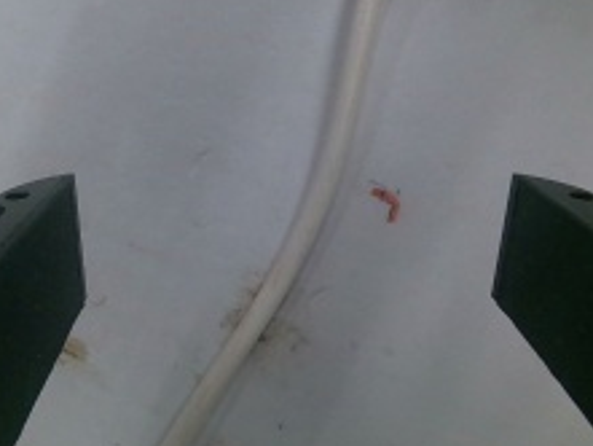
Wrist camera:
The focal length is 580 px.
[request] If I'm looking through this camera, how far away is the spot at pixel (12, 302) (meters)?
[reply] Depth: 0.079 meters.
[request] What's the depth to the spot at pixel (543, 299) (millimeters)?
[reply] Roughly 103 millimeters from the viewpoint.
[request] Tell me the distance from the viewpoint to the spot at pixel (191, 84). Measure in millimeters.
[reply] Depth: 178 millimeters.
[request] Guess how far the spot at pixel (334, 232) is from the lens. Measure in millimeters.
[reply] It's 179 millimeters away.
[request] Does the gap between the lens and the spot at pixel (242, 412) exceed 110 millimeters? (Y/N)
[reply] Y
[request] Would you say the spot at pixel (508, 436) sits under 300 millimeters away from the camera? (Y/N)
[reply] Y
